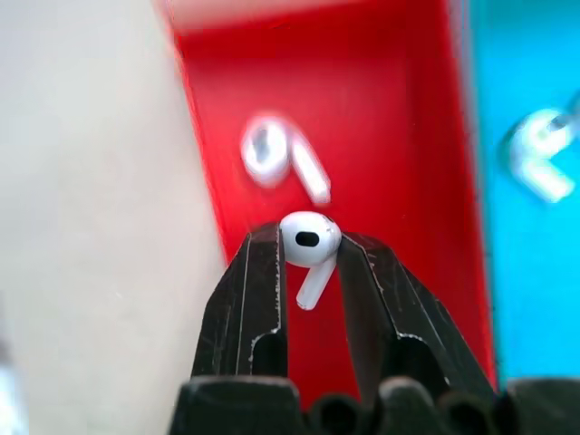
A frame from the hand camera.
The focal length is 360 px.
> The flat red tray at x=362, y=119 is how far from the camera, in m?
That's 0.117 meters.
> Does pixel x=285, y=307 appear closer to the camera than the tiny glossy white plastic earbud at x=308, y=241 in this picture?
yes
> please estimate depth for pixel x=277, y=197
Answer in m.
That's 0.122 meters.
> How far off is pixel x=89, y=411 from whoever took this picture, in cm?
Close to 13.4 centimeters.
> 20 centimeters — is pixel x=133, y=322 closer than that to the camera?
yes
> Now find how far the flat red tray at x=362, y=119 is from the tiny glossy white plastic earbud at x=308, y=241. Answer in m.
Just about 0.047 meters.
